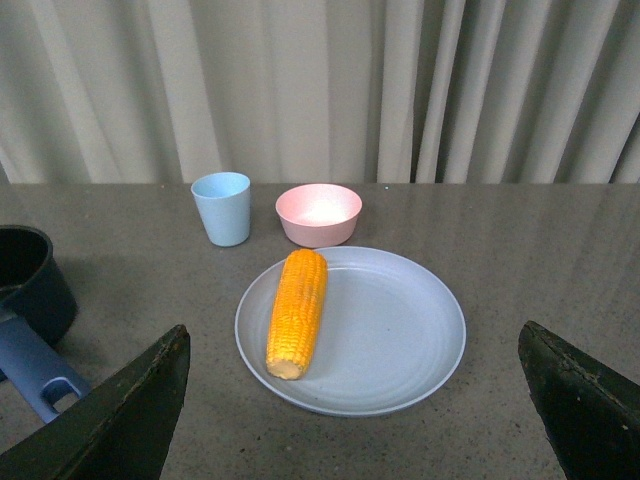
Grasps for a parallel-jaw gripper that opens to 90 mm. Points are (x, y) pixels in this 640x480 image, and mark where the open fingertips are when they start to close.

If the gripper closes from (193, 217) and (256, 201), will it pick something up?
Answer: Yes

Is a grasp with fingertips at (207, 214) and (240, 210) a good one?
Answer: No

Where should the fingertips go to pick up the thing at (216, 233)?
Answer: [[191, 218], [260, 206]]

